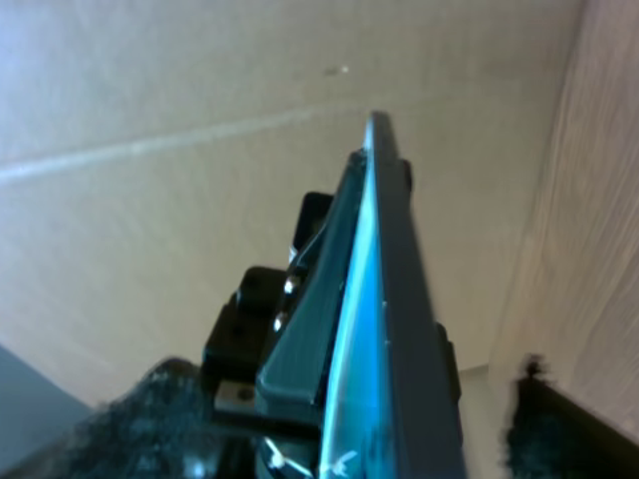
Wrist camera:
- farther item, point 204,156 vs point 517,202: point 517,202
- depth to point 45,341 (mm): 655
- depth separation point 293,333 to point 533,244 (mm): 437
